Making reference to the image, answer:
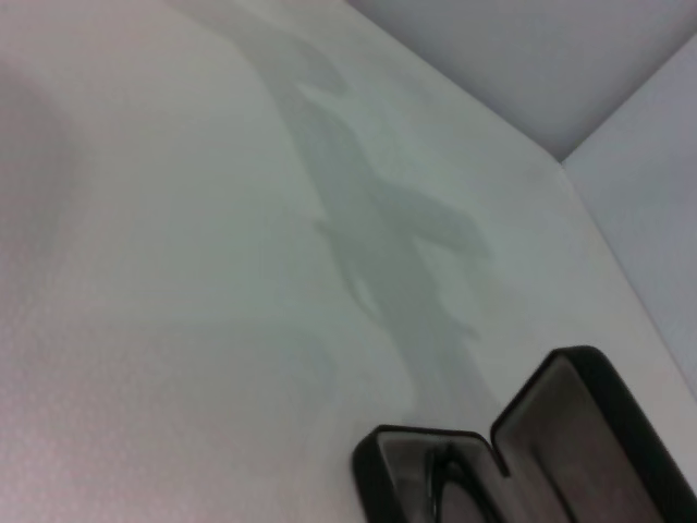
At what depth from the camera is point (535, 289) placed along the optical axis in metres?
0.45

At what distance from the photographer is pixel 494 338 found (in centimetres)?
37.1

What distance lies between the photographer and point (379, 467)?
0.763ft

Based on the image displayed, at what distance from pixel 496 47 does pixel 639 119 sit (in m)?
0.16

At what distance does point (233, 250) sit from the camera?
28.0cm

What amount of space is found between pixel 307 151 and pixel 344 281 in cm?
9.8

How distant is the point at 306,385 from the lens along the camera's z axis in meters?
0.25

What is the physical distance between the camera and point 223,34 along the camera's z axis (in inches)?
15.79

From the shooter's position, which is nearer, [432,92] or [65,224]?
[65,224]

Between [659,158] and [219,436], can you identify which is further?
[659,158]

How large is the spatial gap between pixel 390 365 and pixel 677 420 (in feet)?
0.91

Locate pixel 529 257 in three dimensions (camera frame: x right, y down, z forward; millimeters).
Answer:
(127, -4, 484)

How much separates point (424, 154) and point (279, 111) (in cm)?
13.9

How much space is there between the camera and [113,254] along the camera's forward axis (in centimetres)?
23.7

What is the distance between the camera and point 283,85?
41.2 centimetres

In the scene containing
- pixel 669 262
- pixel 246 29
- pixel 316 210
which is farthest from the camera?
pixel 669 262

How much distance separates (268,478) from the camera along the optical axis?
0.710ft

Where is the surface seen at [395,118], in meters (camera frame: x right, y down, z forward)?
(0.030, -0.110, 0.499)

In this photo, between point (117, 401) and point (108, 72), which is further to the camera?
point (108, 72)

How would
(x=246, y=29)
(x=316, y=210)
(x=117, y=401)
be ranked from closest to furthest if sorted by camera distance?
1. (x=117, y=401)
2. (x=316, y=210)
3. (x=246, y=29)

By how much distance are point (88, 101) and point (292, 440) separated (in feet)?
0.54

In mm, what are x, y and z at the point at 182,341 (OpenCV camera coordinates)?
(-61, 27, 233)

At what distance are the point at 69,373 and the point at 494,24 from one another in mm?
536
